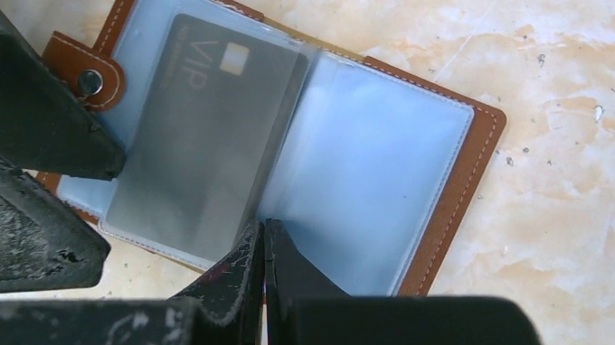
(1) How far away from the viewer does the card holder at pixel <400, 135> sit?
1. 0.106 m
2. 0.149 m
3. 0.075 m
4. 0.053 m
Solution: 2. 0.149 m
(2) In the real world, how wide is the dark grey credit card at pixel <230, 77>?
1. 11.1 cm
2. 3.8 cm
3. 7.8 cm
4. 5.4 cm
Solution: 4. 5.4 cm
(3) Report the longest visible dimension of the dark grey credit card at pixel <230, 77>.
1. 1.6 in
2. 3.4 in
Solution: 2. 3.4 in
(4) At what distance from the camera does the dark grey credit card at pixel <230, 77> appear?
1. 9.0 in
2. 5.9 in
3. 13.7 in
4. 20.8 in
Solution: 2. 5.9 in
